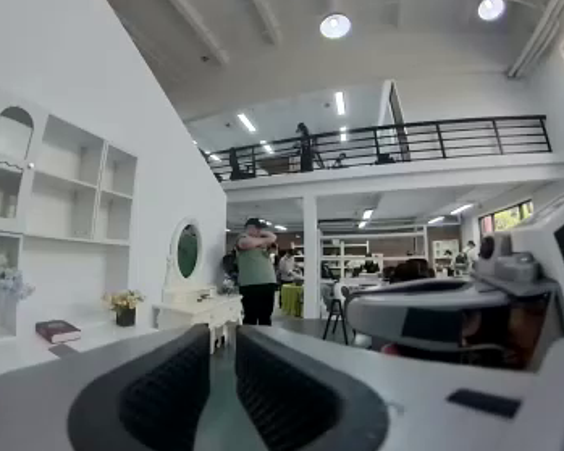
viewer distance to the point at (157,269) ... 6.3 feet.
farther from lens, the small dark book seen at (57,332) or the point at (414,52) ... The point at (414,52).
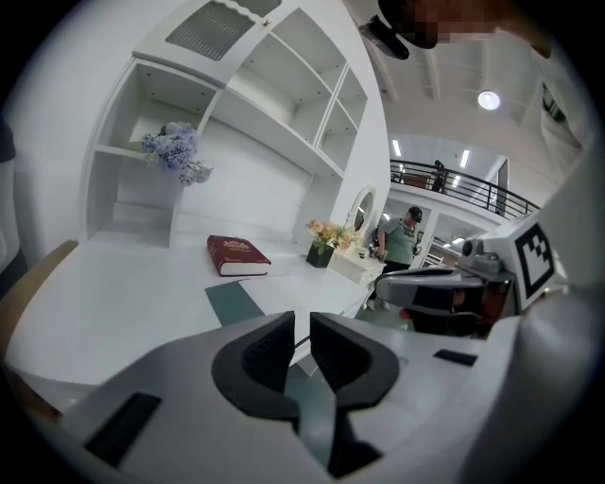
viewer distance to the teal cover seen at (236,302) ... 0.9 feet.
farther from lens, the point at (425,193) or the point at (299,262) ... The point at (425,193).
